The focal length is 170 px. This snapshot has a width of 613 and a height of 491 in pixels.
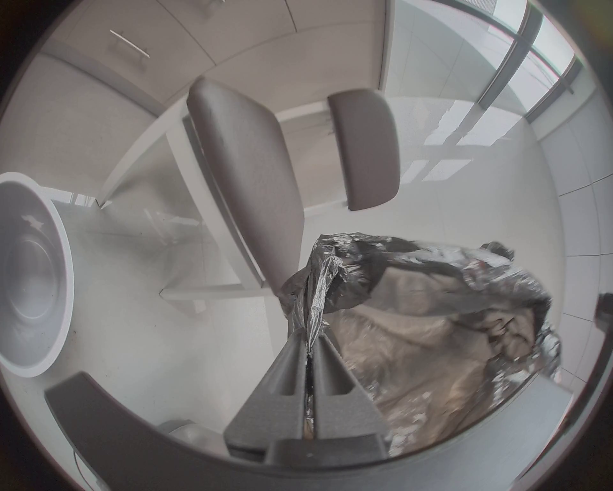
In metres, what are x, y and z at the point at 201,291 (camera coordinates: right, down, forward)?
(-0.266, 0.115, 0.367)

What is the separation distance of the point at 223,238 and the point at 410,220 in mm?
969

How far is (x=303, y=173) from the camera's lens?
97.3cm

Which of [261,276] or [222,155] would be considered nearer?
[222,155]

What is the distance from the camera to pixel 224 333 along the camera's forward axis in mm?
658

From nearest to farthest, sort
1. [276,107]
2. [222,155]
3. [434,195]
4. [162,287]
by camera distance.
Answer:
[222,155] → [162,287] → [276,107] → [434,195]

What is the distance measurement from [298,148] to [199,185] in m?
0.643

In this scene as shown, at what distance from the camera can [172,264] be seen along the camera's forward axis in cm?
47.0

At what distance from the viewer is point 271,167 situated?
0.287 m

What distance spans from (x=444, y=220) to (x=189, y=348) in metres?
1.406

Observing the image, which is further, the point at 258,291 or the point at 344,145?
the point at 344,145

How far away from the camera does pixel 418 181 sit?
85.6 centimetres

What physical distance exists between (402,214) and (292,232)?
0.798 meters

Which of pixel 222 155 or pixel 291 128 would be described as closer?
pixel 222 155

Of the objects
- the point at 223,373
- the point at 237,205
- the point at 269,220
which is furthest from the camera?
the point at 223,373

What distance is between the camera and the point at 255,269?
30.2 cm

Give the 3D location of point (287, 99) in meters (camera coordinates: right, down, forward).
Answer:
(-0.064, -0.489, 0.441)

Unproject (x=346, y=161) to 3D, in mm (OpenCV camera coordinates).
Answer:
(128, -267, 481)

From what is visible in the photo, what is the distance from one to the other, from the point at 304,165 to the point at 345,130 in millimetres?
473

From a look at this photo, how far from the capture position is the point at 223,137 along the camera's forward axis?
154 millimetres

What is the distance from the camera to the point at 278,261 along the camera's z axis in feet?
0.864

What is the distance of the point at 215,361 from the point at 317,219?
2.987ft

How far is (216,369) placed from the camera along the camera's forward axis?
54.3 cm
